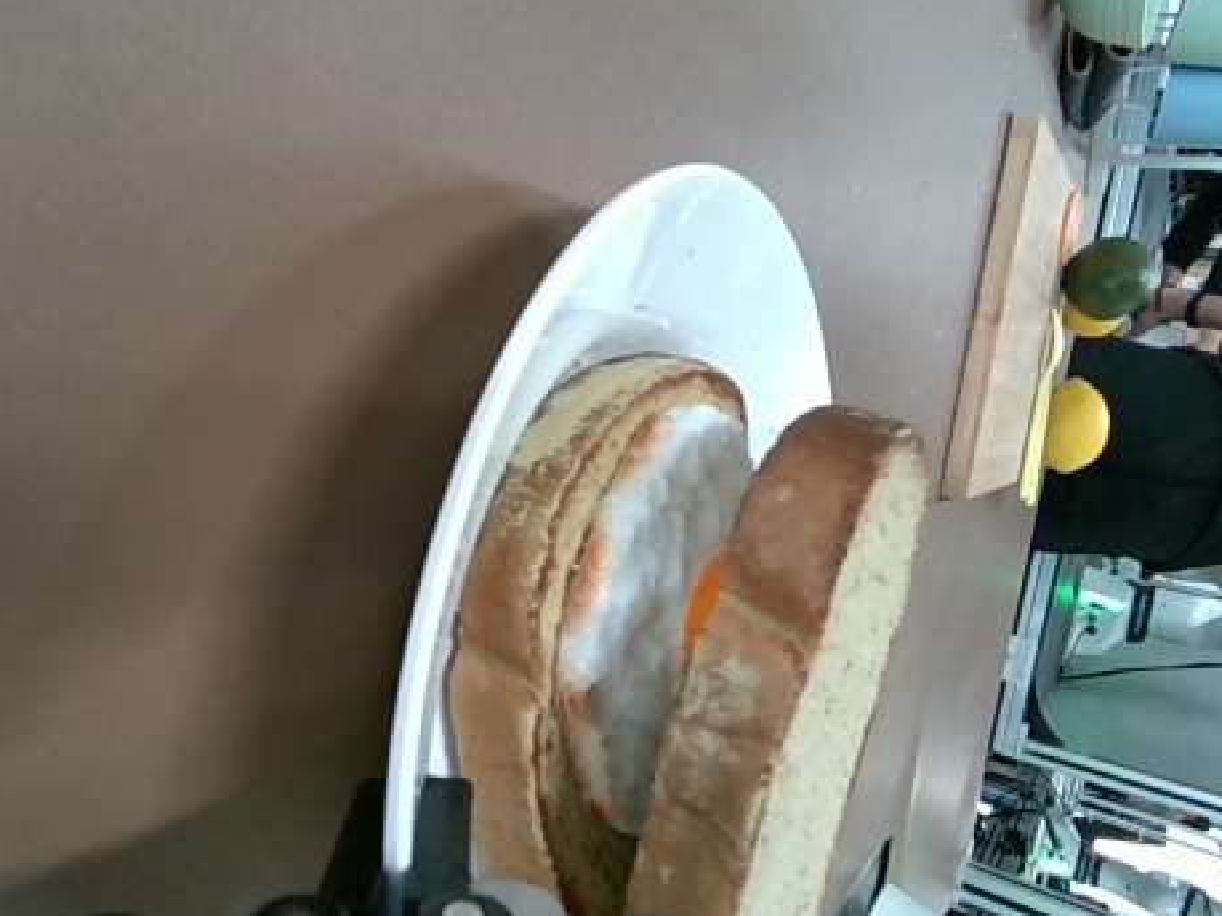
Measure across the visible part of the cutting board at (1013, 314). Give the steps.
Physical span ≈ 23.8 cm
Edge pixels: (981, 492), (1047, 128)
Span in the image = √((1047 − 981)² + (492 − 128)²) = 370 px
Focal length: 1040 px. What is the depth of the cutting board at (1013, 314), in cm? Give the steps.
Distance = focal length × physical span / span in the image = 1040 × 23.8 / 370 = 66.9 cm
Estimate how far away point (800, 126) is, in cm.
32.5
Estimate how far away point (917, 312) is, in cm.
50.8
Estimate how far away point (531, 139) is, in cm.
20.2
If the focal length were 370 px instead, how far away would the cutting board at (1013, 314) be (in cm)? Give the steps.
Distance = focal length × physical span / span in the image = 370 × 23.8 / 370 = 23.8 cm
